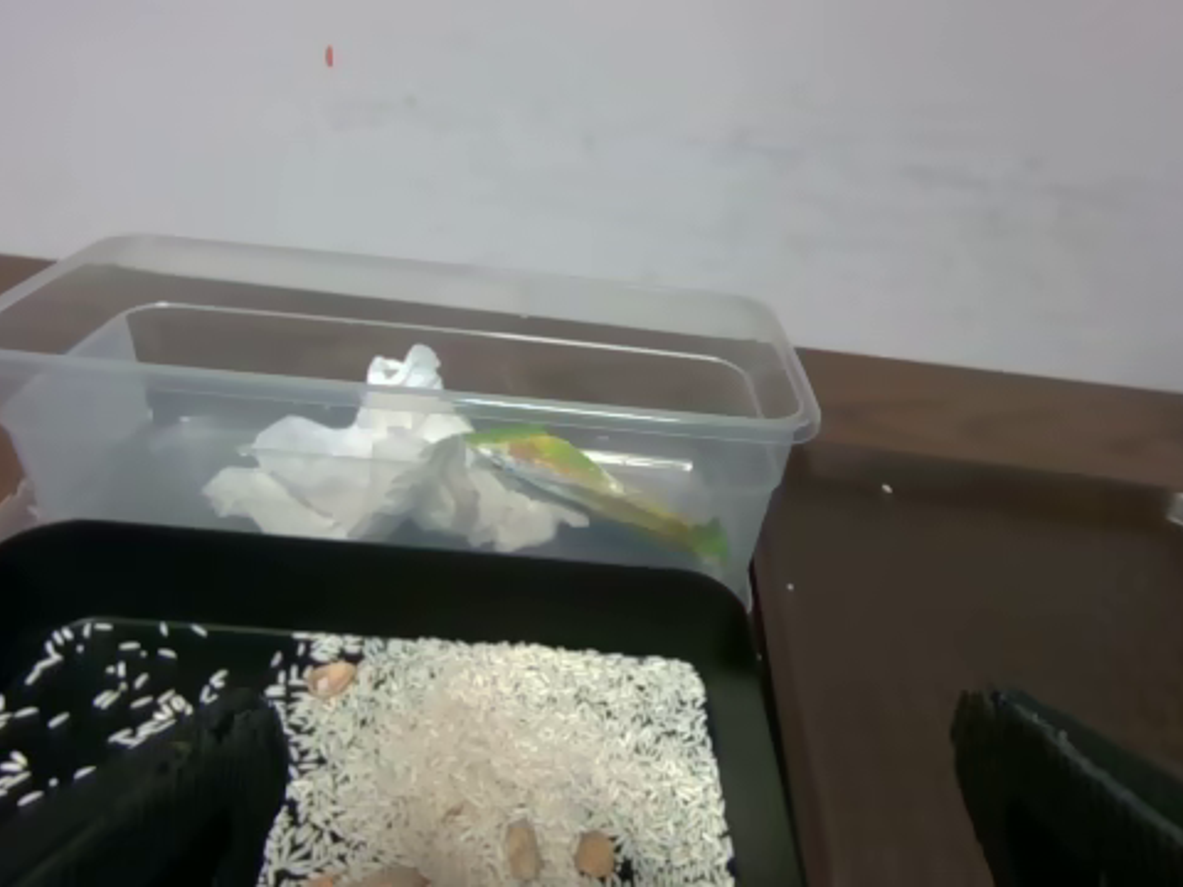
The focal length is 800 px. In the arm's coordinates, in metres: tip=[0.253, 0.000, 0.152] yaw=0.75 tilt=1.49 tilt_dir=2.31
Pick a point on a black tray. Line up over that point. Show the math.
Black tray: at (112, 570)
Going straight down, the gripper lands: below the image
Offset right in the image ≈ -0.169 m
Offset up in the image ≈ 0.167 m
Image right, in the arm's axes = (cos(yaw), sin(yaw)) = (cos(0.75), sin(0.75)) = (0.732, 0.682)
Image up, in the arm's axes = (-sin(yaw), cos(yaw)) = (-0.682, 0.732)
Move = offset right × image right + offset up × image up = -0.169 × (0.732, 0.682) + 0.167 × (-0.682, 0.732) = (-0.238, 0.007) m
New position = tip + move = (0.253, 0.000) + (-0.238, 0.007) = (0.015, 0.007) m
Length of the move = √((-0.238)² + 0.007²) = 0.238 m
Lined up before moving (within 0.02 m)? 0.238 ≥ 0.02, so no
